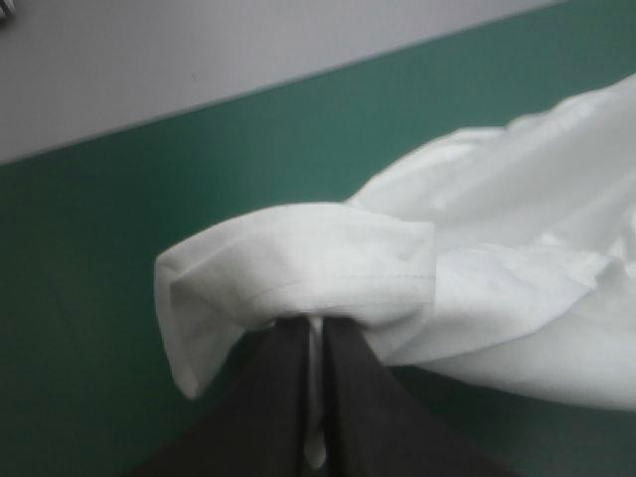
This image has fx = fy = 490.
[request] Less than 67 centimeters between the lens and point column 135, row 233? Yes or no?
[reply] yes
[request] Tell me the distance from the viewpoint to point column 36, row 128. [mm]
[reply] Depth: 1615 millimeters.
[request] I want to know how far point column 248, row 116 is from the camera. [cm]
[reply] 59.2 centimeters.
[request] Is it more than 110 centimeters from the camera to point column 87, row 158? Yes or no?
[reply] no
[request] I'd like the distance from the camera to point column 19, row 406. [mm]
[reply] It's about 458 millimeters away.
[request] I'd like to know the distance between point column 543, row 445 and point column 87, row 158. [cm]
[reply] The distance is about 55.1 centimeters.
